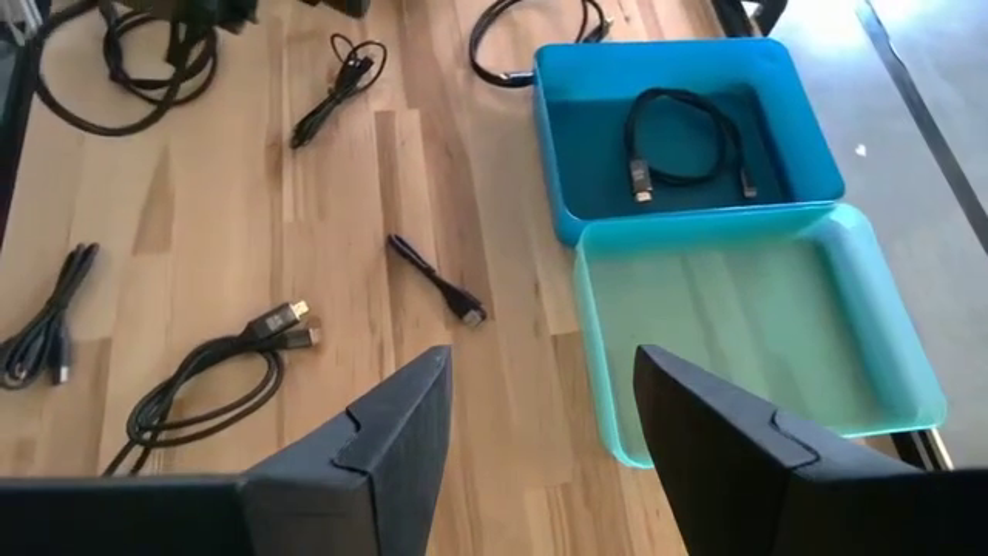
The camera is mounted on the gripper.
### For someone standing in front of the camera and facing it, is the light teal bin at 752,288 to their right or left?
left

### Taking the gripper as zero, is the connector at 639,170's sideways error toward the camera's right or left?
right

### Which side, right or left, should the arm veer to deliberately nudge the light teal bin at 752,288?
right

